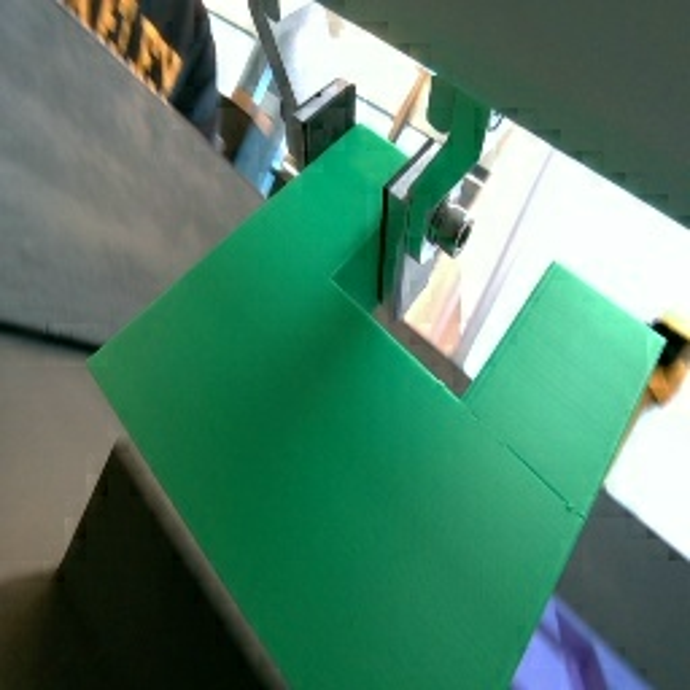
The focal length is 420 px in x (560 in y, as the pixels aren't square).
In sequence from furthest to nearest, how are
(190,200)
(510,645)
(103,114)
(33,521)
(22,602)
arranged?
(190,200), (103,114), (33,521), (22,602), (510,645)

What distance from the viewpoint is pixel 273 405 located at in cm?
9.4

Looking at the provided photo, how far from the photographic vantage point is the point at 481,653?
0.075 m

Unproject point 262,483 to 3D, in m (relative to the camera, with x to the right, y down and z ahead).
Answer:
(-0.015, 0.022, 0.087)

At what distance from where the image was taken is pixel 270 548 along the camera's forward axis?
8.2 cm

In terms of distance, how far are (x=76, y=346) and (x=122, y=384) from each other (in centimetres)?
23.1

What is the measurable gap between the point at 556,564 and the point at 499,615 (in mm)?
14

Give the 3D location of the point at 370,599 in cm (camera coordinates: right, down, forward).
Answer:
(0.6, 3.6, 7.8)

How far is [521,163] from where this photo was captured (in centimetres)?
59.2

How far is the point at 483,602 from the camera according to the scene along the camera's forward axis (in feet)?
0.254

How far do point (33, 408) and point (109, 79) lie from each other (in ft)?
0.758

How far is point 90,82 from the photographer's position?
327mm

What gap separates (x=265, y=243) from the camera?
0.371 feet

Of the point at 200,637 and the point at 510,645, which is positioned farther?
the point at 200,637

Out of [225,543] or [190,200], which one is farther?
[190,200]

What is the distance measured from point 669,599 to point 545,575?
48.1 centimetres

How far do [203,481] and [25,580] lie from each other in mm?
101

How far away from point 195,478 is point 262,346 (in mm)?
27

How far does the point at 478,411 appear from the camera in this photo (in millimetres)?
93

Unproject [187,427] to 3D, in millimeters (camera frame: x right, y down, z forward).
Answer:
(-33, 14, 92)

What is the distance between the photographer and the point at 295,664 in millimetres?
75

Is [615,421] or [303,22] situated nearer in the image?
[615,421]

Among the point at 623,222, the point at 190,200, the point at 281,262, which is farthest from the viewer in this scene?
the point at 623,222
